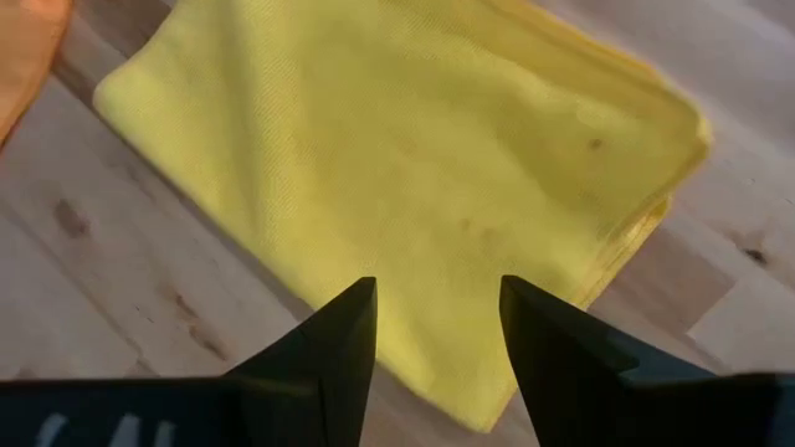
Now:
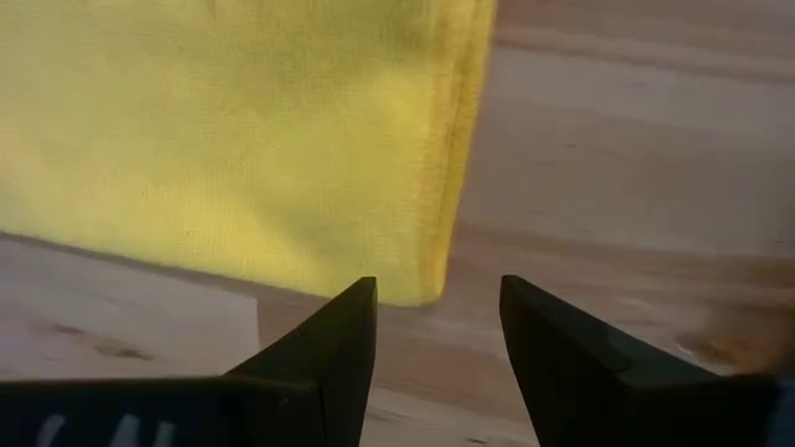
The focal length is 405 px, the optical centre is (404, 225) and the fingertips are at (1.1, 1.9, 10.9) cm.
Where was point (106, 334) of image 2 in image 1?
[210, 323]
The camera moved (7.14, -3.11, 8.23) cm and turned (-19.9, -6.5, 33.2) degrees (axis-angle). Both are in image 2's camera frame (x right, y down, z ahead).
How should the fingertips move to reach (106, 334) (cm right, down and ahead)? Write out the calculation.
Same point in image 1: (210, 323)
Lens distortion: small
Without the rotation = (210, 323) rotated by (19.9, 6.5, -33.2) degrees = (310, 256)
Parallax in x = 310 - 106 = 204 px
Pixels from centre = 310 - 404 = -94 px
Depth = (focal length × move right - pixels from centre × move ahead) / parallax = (405 × 7.14 - (-94) × 8.23) / 204 = (2891.7 - (-773.62)) / 204 = 3665.32 / 204 = 18.0 cm
Right of the camera ≈ -13.5 cm
Down from the camera ≈ 4.9 cm
Offset = (right, down, depth) - fingertips = (-13.5, 4.9, 18.0) - (1.1, 1.9, 10.9) = (-14.6, 3.0, 7.1) cm
If I closed now, would that point be between the fingertips? no
